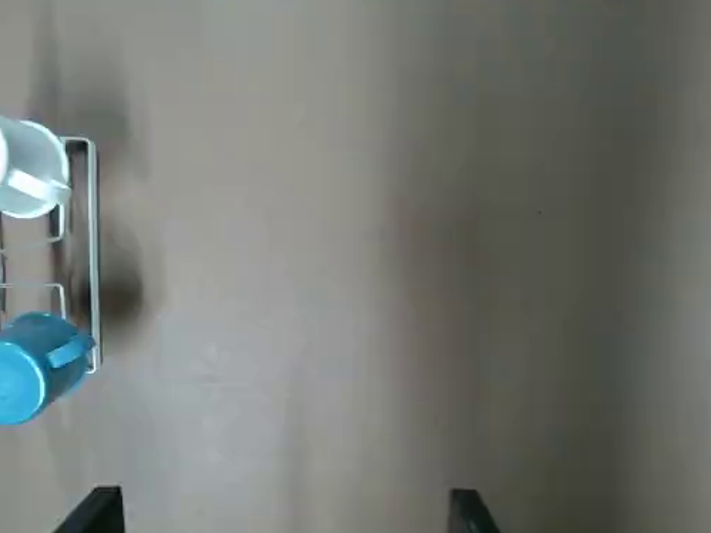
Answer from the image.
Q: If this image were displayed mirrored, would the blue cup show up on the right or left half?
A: right
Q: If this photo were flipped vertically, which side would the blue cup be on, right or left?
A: left
